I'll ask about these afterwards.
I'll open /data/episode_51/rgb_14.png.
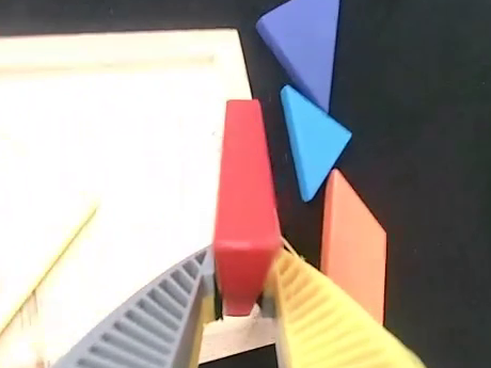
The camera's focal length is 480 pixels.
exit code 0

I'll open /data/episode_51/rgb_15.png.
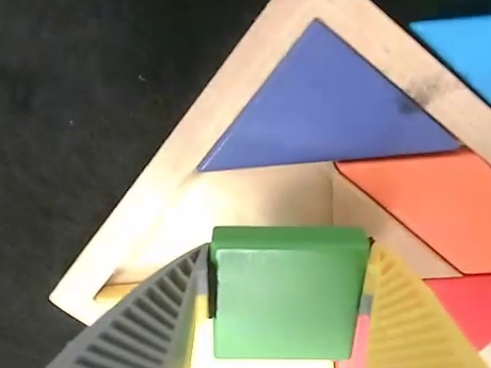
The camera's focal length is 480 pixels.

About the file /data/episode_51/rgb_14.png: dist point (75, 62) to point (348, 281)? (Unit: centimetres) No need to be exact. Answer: 13
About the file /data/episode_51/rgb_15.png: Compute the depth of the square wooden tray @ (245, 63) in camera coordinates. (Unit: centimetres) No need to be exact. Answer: 12
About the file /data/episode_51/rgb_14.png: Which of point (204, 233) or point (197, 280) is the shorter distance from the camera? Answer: point (197, 280)
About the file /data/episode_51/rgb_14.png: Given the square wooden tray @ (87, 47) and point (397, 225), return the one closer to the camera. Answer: square wooden tray @ (87, 47)
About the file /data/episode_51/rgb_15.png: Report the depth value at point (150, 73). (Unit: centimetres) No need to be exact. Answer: 12
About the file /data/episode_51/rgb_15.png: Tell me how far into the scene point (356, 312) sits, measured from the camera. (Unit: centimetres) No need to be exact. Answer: 12
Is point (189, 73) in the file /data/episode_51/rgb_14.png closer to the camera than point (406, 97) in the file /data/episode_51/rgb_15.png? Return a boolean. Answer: false
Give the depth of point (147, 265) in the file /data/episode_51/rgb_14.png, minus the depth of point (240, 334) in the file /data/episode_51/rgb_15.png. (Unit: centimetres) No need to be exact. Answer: 5
